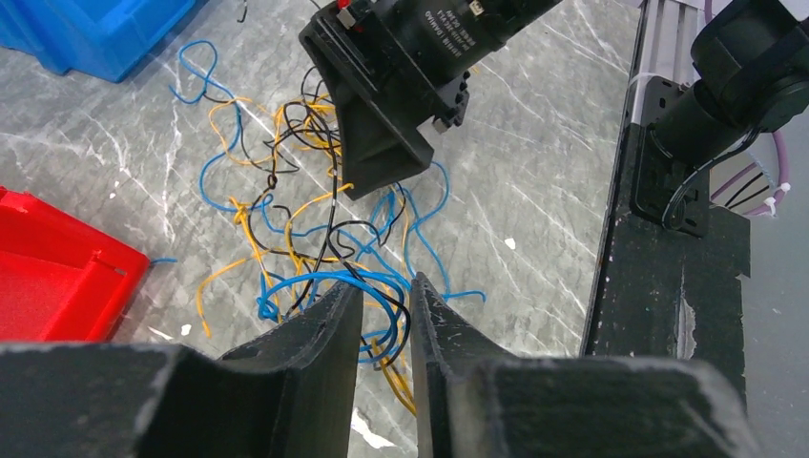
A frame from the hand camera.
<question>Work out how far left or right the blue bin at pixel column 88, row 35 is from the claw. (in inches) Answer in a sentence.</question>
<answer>Laterally, the blue bin at pixel column 88, row 35 lies away from the gripper tips by 8.8 inches to the left.</answer>
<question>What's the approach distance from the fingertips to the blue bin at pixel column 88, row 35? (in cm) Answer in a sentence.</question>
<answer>Along where the gripper points, the separation between its tips and the blue bin at pixel column 88, row 35 is 21.2 centimetres.</answer>
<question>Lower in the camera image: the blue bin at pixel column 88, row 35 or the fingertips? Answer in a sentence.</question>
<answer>In the camera image, the fingertips appear lower than the blue bin at pixel column 88, row 35.</answer>
